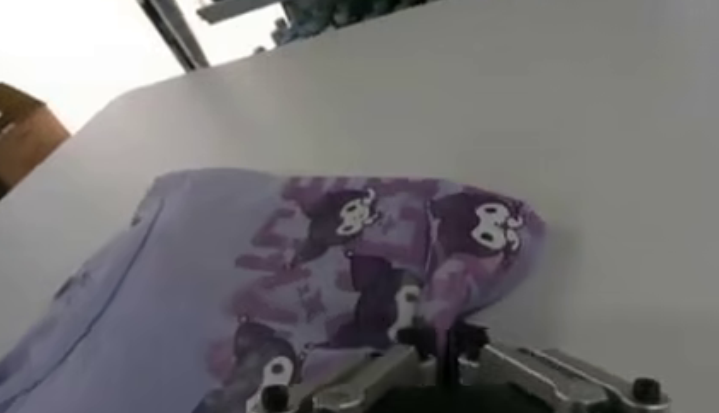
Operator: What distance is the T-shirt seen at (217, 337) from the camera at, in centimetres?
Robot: I'd estimate 28.1 centimetres.
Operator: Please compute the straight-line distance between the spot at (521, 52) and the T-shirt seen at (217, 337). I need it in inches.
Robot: Just about 10.1 inches.
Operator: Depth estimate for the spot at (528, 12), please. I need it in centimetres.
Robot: Estimated at 40.5 centimetres.
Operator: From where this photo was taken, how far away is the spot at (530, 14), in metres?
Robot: 0.401 metres, roughly.
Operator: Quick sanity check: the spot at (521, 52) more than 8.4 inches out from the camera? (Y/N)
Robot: Y.
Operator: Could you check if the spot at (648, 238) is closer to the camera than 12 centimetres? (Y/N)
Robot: N.
